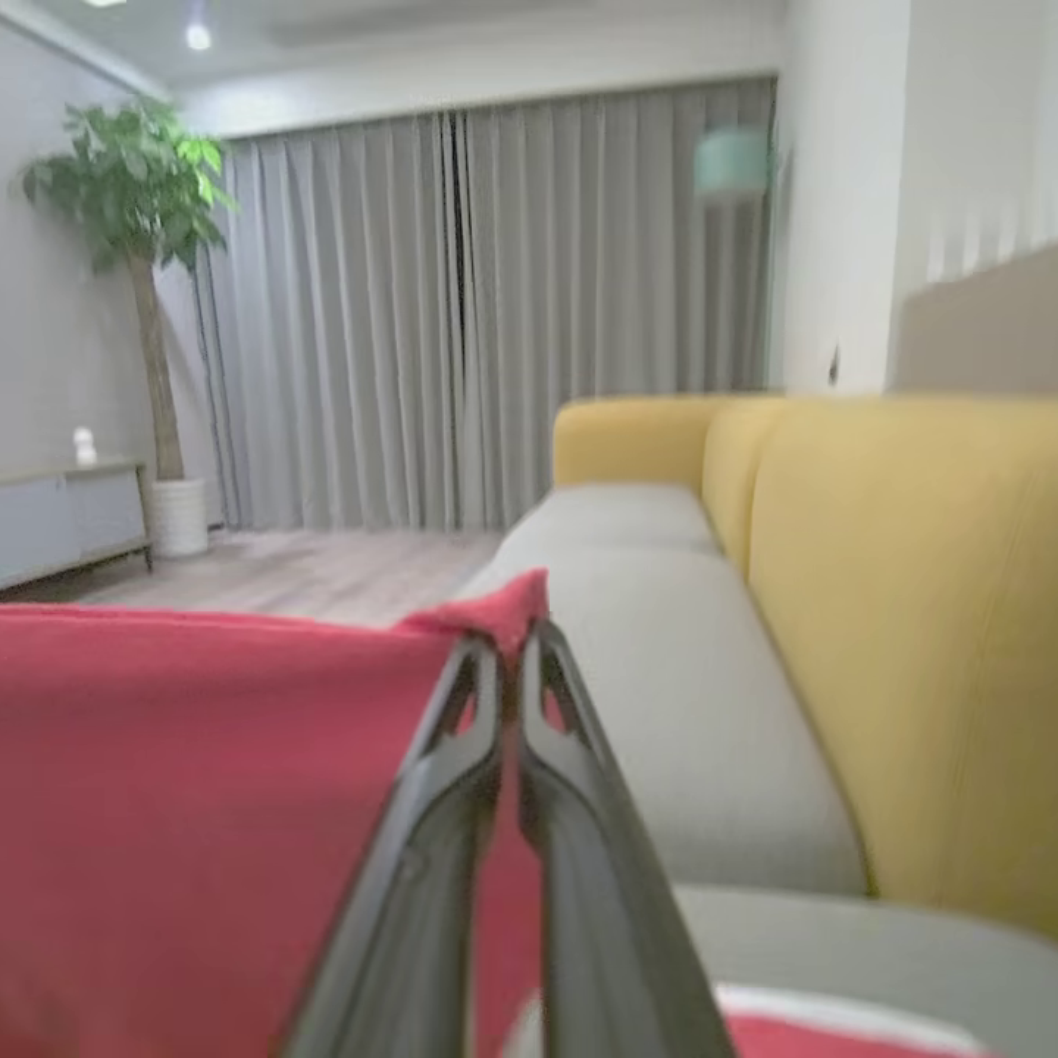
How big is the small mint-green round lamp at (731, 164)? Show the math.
True size ≈ 28.2 cm
Endpoints: (695, 164), (770, 164)
Size in pixels = 770 - 695 = 75 px
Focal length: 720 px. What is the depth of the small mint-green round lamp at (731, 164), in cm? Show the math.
Depth = focal length · true size / size in pixels = 720 · 28.2 / 75 = 270.7 cm
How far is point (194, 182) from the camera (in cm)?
306.2
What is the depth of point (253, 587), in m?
2.844
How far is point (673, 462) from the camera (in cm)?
271.3
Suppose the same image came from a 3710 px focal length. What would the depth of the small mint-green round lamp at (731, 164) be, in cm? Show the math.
Depth = focal length · true size / size in pixels = 3710 · 28.2 / 75 = 1395.0 cm
